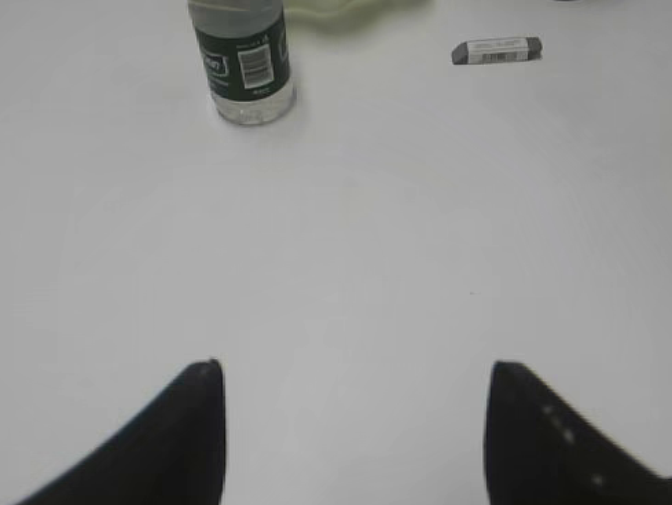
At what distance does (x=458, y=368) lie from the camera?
37.0 centimetres

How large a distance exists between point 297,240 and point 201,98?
152mm

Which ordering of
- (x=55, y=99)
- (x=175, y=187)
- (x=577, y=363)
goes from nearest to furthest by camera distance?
(x=577, y=363)
(x=175, y=187)
(x=55, y=99)

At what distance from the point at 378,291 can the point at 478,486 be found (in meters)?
0.120

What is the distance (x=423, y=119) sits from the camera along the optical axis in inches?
18.74

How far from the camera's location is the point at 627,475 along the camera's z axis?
8.2 cm

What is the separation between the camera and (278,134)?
0.474 metres

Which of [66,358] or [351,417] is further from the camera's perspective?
[66,358]

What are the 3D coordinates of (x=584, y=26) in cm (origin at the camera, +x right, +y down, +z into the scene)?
(19.3, -17.5, 52.3)

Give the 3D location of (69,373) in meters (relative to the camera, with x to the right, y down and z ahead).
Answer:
(-0.147, 0.067, 0.379)

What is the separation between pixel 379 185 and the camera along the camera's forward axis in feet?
1.458

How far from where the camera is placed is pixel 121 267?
41.7 cm

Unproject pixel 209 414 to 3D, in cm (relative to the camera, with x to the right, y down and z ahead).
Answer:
(-2.0, 2.6, 10.9)

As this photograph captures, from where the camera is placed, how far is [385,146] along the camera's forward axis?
46.3 cm

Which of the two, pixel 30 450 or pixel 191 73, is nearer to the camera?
pixel 30 450

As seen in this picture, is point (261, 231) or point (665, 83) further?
point (665, 83)

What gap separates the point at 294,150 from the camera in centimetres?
46.5

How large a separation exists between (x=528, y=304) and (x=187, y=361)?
7.70 inches

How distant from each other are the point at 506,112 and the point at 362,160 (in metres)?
0.111

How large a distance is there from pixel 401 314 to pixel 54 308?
0.204 metres

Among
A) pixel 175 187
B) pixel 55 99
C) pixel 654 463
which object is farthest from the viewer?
pixel 55 99

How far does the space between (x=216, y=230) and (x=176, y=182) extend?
0.052m

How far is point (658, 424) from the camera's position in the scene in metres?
0.348
